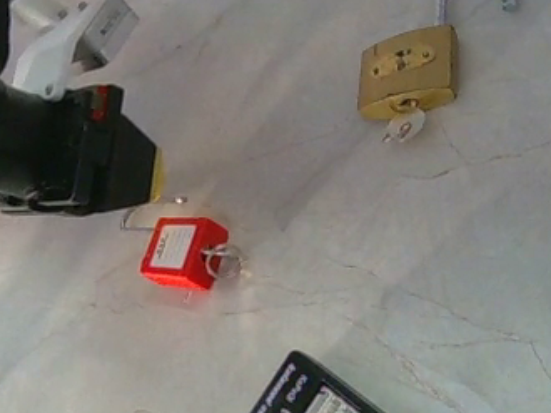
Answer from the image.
From this vantage point, how far off is point (254, 121)? Tell me briefly.
=> 42.0 cm or so.
How far off is point (313, 298) from whoever took this picture? Tell me briefly.
=> It's about 33.0 cm away.
Looking at this photo, what's the depth of point (391, 201)? Tell me briefly.
=> 33.0 cm or so.
how far apart point (142, 193) and point (313, 298)
Tell me briefly.
=> It's about 11.9 cm.
I'd like the distance from the camera to point (99, 311). Tell me briefly.
=> I'd estimate 42.8 cm.
How long would a straight line from point (254, 121) to point (252, 77) be? Tell me briefly.
=> roughly 3.8 cm
